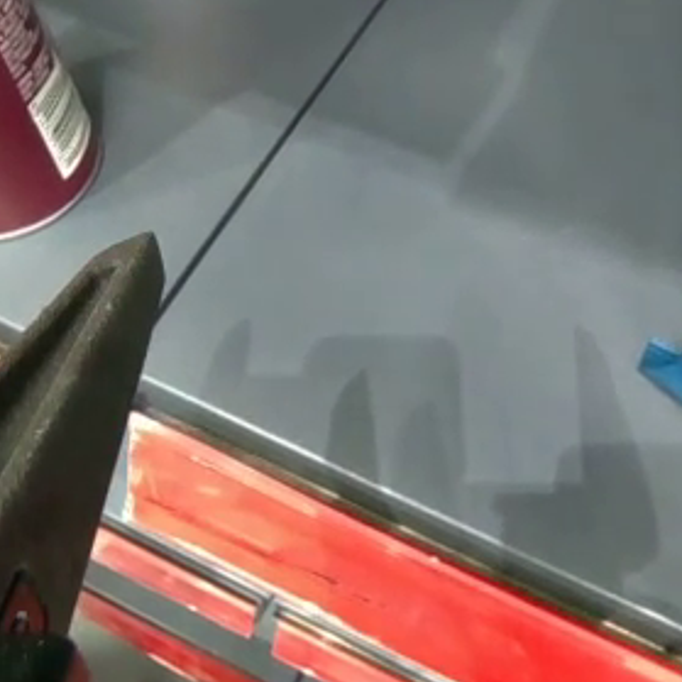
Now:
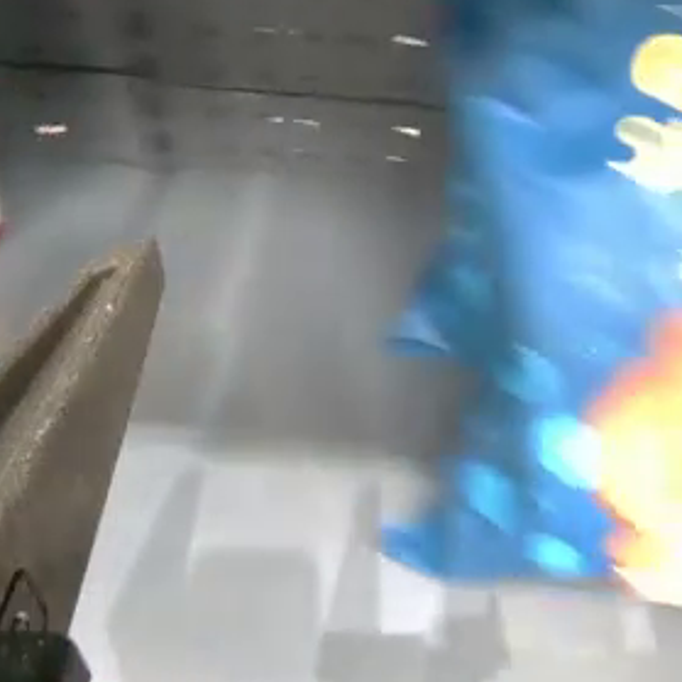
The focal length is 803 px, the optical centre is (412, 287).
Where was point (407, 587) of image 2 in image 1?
[665, 418]
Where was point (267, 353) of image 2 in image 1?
[555, 107]
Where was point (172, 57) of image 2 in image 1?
out of view
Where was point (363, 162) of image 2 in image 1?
out of view
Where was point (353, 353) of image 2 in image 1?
[657, 135]
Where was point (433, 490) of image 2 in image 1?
out of view
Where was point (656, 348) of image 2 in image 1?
out of view
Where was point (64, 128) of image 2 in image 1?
out of view
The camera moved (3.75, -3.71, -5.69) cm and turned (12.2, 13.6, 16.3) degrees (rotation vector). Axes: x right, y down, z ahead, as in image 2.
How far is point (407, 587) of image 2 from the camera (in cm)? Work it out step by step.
In image 1: (665, 418)
Lens distortion: small
With the camera's turn undone = (665, 418) rotated by (-12.2, -13.6, -16.3) degrees = (526, 538)
Parallax in x = 526 - 407 = 119 px
Pixels from centre = 526 - 412 = 114 px
Depth = (focal length * move right - pixels from centre * move ahead) / parallax = (803 * 3.75 - 114 * (-5.69)) / 119 = (3011.25 - (-648.66)) / 119 = 3659.91 / 119 = 30.8 cm
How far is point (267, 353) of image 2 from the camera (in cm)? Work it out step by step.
In image 1: (555, 107)
Lens distortion: small
With the camera's turn undone = (555, 107) rotated by (-12.2, -13.6, -16.3) degrees = (333, 275)
Parallax in y = 275 - 353 = -78 px
Pixels from centre = 275 - 287 = -12 px
Depth = (focal length * move down - pixels from centre * move ahead) / parallax = (803 * (-3.71) - (-12) * (-5.69)) / (-78) = (-2979.13 - 68.28) / (-78) = -3047.41 / (-78) = 39.1 cm
